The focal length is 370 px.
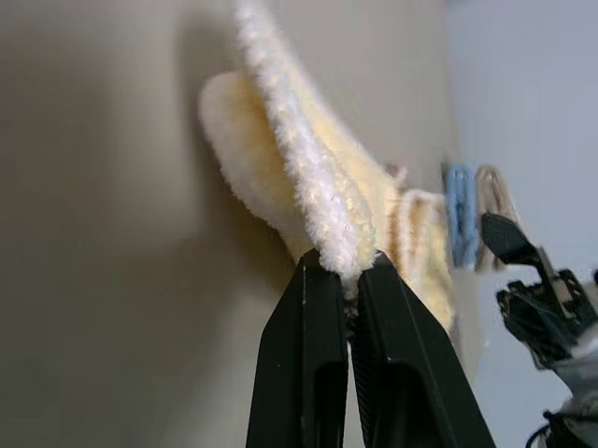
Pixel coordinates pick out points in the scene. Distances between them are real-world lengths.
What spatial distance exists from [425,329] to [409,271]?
115mm

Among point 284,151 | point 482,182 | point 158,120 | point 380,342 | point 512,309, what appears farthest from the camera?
point 482,182

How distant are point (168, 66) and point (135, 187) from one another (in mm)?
43

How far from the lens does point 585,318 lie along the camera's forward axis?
27.2cm

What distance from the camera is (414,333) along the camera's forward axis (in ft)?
0.213

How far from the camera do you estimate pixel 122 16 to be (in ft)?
0.347

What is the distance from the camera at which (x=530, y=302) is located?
0.943 ft

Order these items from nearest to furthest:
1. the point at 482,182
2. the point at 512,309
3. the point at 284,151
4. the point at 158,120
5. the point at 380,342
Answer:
1. the point at 380,342
2. the point at 284,151
3. the point at 158,120
4. the point at 512,309
5. the point at 482,182

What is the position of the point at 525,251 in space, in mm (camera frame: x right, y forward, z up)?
(191, 307, -22)

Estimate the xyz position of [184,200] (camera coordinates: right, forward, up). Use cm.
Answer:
(-3.5, 11.3, 0.8)

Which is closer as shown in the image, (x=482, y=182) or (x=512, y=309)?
(x=512, y=309)

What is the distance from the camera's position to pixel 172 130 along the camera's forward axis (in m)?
0.113

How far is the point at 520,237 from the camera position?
30.7cm

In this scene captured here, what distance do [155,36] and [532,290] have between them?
31.4 centimetres

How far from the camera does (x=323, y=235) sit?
7.6cm

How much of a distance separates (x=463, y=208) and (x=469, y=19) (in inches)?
24.47

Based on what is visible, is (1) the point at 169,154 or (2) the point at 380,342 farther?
(1) the point at 169,154

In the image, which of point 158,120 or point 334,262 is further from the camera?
point 158,120

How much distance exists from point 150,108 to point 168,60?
0.020 meters

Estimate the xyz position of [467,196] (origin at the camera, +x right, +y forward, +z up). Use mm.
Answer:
(232, 503, 40)

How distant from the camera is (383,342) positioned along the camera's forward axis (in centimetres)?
6.3

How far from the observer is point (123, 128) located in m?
0.101
